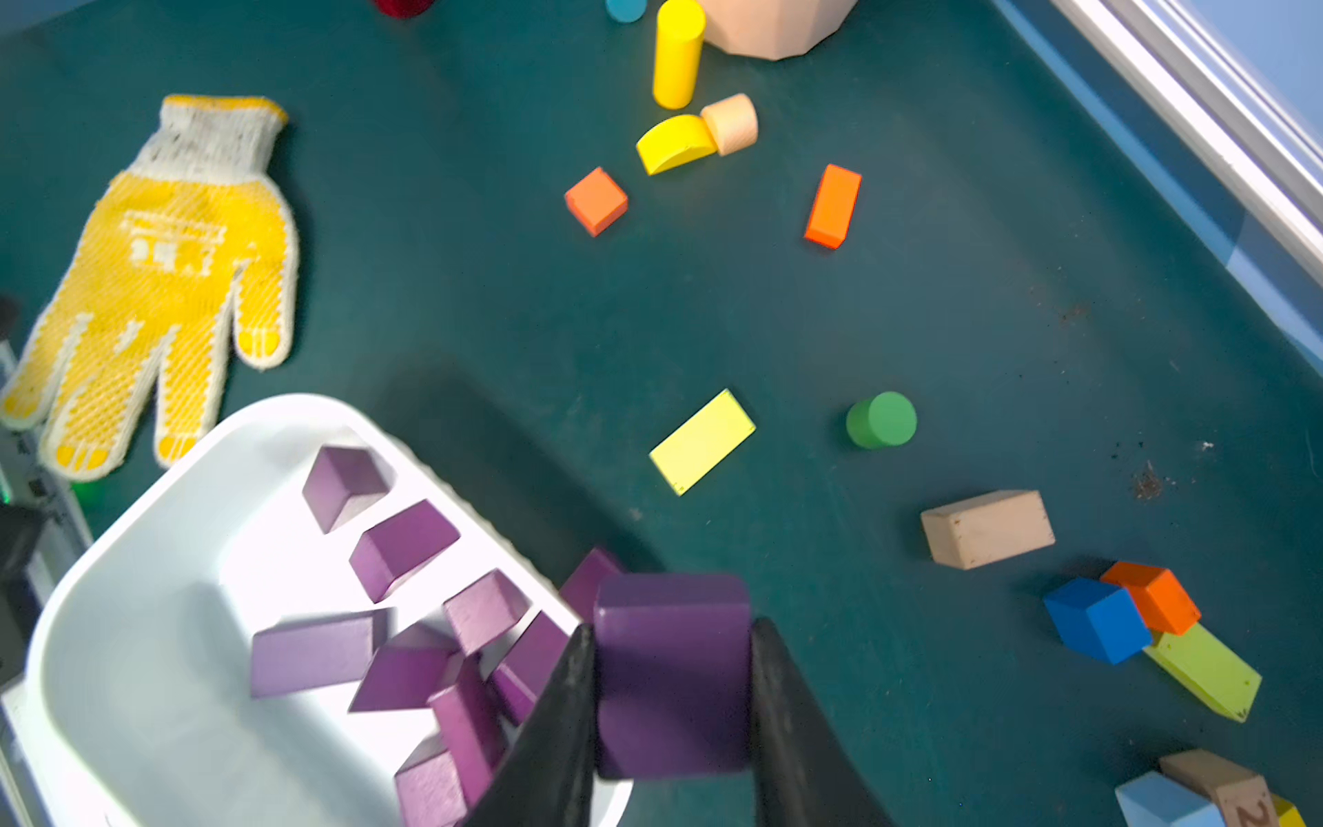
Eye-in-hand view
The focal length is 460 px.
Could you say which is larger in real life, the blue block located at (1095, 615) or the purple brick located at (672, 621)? the blue block
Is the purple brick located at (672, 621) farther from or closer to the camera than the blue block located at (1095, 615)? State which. closer
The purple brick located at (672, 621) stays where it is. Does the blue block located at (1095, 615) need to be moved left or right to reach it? left
